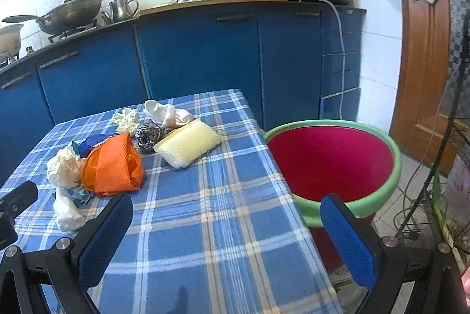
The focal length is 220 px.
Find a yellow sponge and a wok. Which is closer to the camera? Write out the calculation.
Yellow sponge: at (187, 143), depth ≈ 30.7 cm
Wok: at (75, 13), depth ≈ 63.9 cm
Compare the depths: 30.7 < 63.9
Closer to the camera: yellow sponge
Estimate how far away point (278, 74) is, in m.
0.960
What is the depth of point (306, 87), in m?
1.065
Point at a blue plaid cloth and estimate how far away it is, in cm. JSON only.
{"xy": [215, 267], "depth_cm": 16.7}
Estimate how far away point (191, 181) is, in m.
0.274
